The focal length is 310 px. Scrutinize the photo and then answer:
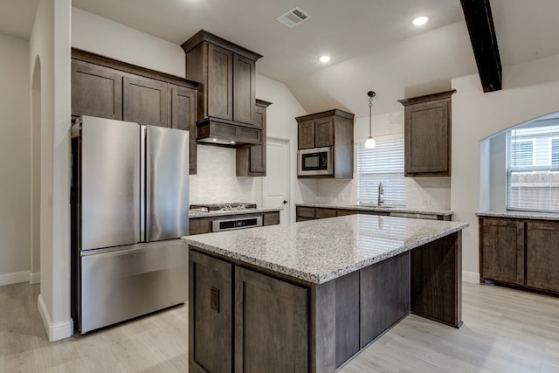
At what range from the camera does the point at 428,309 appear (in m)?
2.86

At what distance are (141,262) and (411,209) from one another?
12.1ft

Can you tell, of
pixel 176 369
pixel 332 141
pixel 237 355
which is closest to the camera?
pixel 237 355

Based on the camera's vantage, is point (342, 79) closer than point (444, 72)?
No

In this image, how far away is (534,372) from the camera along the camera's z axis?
2.04 m

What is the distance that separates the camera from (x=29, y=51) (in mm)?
3979

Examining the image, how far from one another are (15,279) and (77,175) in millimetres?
2496

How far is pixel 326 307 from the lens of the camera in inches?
49.0

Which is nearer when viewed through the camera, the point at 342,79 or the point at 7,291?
the point at 7,291

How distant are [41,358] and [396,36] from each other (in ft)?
15.5

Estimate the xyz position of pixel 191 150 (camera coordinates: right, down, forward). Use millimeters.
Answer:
(-1079, -440, 3758)

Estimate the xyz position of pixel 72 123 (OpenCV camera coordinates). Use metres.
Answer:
(-1.93, -0.59, 2.85)

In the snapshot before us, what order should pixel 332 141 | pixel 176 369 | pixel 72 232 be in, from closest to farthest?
1. pixel 176 369
2. pixel 72 232
3. pixel 332 141

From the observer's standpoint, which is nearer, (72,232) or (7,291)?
(72,232)

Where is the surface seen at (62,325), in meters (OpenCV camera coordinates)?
(-1.76, 1.13, 2.48)

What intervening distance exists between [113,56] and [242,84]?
155cm

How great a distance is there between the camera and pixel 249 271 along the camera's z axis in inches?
58.7

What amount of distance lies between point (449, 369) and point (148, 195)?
275cm

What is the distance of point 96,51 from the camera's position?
3338mm

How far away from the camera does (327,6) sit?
3.13 meters

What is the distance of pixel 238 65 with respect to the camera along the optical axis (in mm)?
4105

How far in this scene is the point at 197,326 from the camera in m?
1.86

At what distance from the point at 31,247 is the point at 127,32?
3.00m
